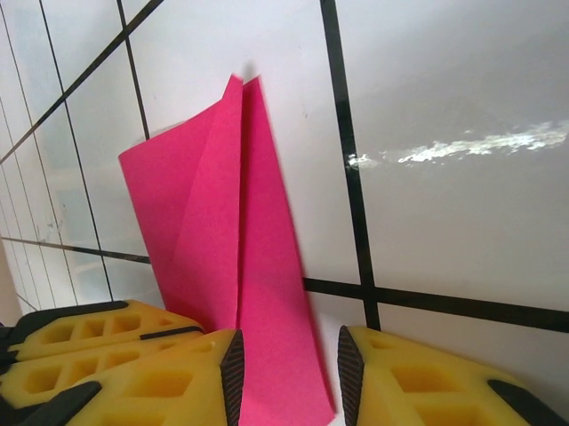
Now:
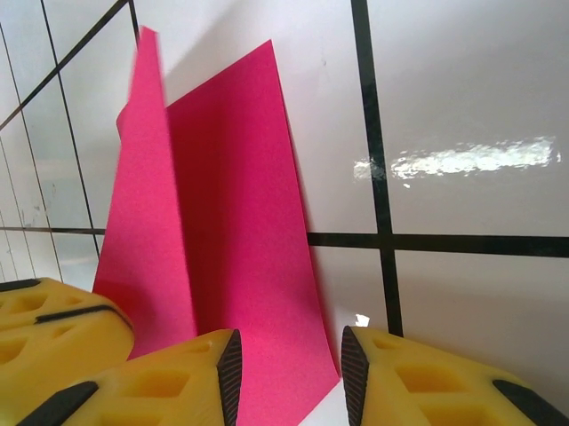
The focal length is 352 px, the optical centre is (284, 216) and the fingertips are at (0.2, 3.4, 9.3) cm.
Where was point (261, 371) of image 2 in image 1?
[259, 402]
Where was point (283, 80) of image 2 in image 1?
[272, 116]
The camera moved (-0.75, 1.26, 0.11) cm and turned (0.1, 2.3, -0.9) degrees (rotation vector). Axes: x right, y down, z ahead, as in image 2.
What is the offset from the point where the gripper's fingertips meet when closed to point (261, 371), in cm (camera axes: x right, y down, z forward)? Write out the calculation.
In image 1: (259, 402)
Lens distortion: small
Without the rotation = (259, 402) rotated by (-0.1, -2.3, 0.9) degrees = (242, 403)
Disparity in y = 403 - 371 = 32 px
Pixels from centre = 403 - 216 = 187 px
Depth = (focal length * move down - pixels from centre * move ahead) / disparity = (352 * 1.26 - 187 * 0.11) / 32 = (443.52 - 20.57) / 32 = 422.95 / 32 = 13.2 cm
Right of the camera = (x - centre x) * depth / focal length = (261 - 284) * 13.2 / 352 = -0.9 cm
Down from the camera = (y - centre y) * depth / focal length = (371 - 216) * 13.2 / 352 = 5.8 cm
Offset = (right, down, depth) - fingertips = (-0.9, 5.8, 13.2) - (0.2, 3.4, 9.3) = (-1.1, 2.4, 3.9) cm
Between the fingers? no
